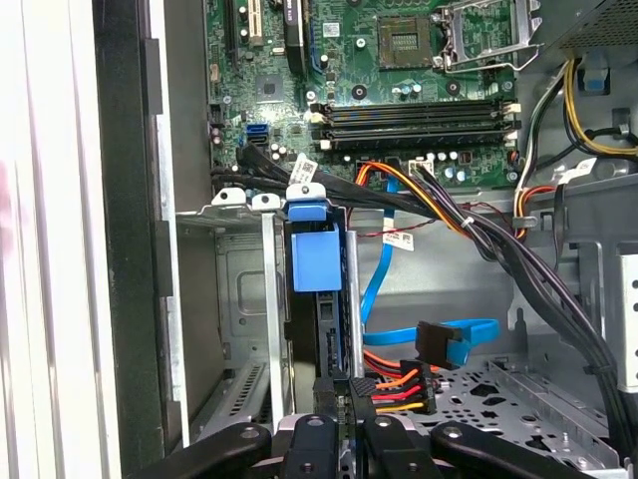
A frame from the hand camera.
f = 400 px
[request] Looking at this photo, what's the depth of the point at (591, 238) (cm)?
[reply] I'd say 23.6 centimeters.
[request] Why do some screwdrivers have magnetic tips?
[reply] A magnetic tip holds steel screws in place so they are easier to position and less likely to drop.
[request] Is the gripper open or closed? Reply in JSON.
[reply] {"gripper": "closed"}
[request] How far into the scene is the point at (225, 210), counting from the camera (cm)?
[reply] About 18.5 centimeters from the camera.
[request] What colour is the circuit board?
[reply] Green
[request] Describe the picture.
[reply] A black gripper reaches into an open computer case containing a green circuit board, bundled cables and a part with a blue plastic piece.
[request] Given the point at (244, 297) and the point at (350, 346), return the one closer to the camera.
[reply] Closer: the point at (350, 346)
